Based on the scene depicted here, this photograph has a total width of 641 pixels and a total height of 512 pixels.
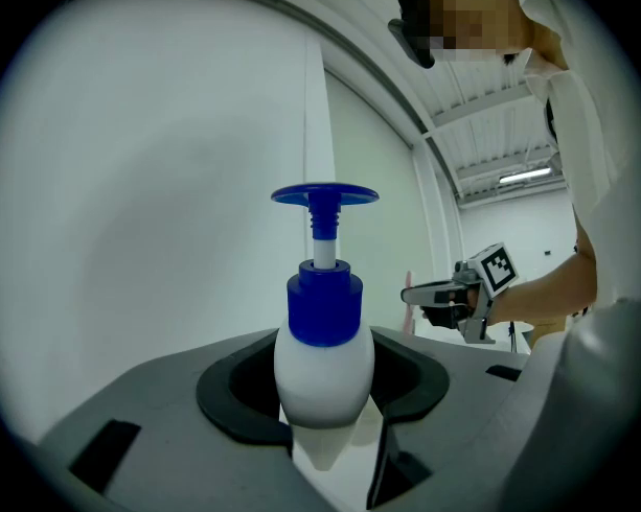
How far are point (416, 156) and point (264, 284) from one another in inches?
83.87

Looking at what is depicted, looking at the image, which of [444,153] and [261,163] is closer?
[261,163]

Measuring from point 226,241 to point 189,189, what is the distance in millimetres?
102

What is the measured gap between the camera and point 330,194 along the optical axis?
0.071 m

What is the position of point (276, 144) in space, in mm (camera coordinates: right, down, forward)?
(-93, -236, 284)

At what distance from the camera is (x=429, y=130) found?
132.7 cm

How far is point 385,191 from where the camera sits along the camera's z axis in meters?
0.918

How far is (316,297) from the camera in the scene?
0.072m

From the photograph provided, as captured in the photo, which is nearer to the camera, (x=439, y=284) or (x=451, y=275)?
(x=439, y=284)

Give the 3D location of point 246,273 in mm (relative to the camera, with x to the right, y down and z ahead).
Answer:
(-118, 28, 236)

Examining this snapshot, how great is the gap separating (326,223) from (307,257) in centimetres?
23.9

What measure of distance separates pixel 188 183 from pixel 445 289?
0.431 metres

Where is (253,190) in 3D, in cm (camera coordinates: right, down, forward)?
(-11.8, -11.5, 25.2)

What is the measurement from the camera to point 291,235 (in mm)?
292

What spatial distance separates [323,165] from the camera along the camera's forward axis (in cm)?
36.1

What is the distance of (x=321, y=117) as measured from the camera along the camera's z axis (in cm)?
37.6

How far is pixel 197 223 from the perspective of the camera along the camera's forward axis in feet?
0.639

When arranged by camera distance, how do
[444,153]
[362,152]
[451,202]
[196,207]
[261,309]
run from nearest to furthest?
[196,207]
[261,309]
[362,152]
[444,153]
[451,202]

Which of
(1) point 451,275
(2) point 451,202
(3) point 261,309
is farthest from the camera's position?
(2) point 451,202

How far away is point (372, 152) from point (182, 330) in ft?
3.990

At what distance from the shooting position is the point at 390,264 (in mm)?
847

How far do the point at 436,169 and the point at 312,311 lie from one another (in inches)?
119.51

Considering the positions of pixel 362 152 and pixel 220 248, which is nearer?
pixel 220 248
